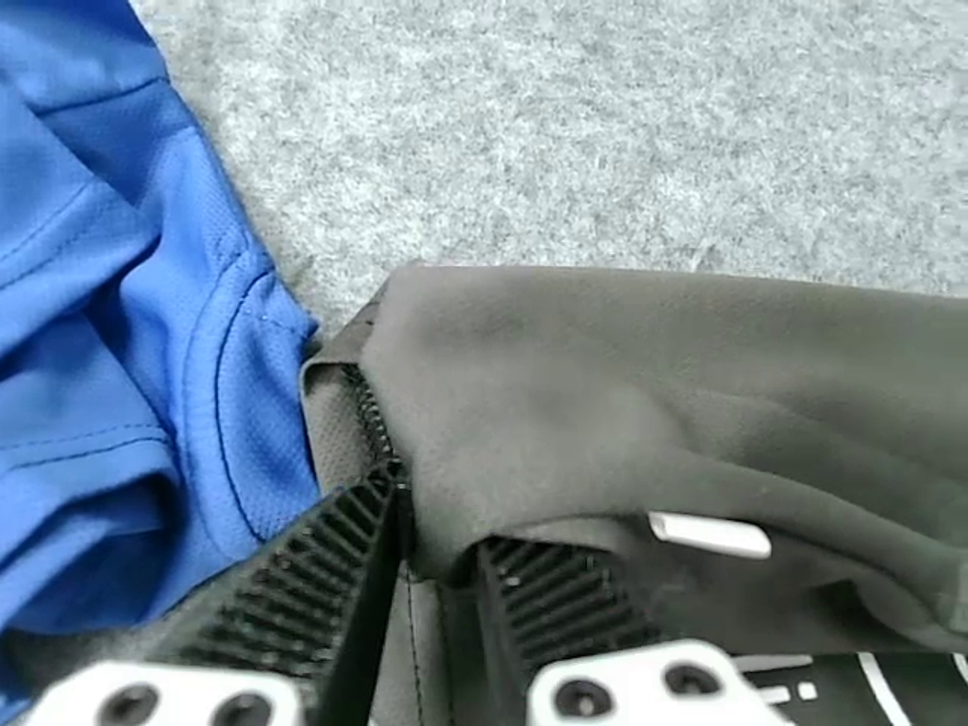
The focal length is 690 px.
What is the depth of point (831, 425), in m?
0.136
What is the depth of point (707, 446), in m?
0.128
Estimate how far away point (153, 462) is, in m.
0.132
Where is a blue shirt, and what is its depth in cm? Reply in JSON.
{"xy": [121, 303], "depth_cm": 16.0}
